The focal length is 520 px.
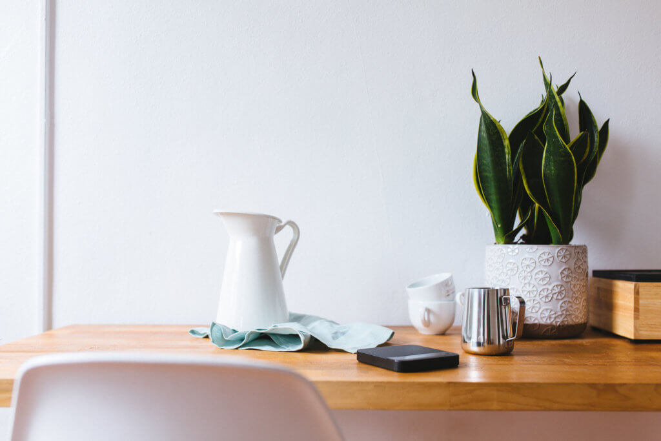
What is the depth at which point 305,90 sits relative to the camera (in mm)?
1169

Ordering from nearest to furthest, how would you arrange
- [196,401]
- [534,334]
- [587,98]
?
[196,401], [534,334], [587,98]

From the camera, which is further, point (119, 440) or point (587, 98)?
point (587, 98)

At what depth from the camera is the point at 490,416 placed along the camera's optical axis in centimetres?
111

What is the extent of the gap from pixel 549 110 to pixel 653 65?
15.9 inches

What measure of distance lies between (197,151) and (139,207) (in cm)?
18

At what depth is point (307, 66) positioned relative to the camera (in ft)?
3.84

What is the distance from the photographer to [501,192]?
0.98m

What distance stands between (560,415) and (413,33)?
2.94 ft

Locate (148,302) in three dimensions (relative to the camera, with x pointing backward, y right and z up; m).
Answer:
(-1.16, -0.41, -0.18)

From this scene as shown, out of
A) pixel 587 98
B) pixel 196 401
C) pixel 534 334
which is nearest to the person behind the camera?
pixel 196 401

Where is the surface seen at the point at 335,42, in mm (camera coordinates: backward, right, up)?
(-1168, 12, 402)

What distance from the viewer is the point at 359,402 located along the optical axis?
0.63 metres

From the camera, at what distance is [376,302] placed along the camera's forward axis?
1.15 meters

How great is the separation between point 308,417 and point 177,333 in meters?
0.66

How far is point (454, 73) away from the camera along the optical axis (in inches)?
45.6

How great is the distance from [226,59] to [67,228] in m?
0.53

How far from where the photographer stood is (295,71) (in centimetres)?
117

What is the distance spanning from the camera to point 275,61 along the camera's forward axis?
117 cm

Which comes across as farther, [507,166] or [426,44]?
[426,44]

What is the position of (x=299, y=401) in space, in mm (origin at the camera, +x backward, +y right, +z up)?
(-403, -24, -141)

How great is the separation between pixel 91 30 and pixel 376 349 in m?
0.97

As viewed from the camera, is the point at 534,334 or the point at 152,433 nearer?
the point at 152,433
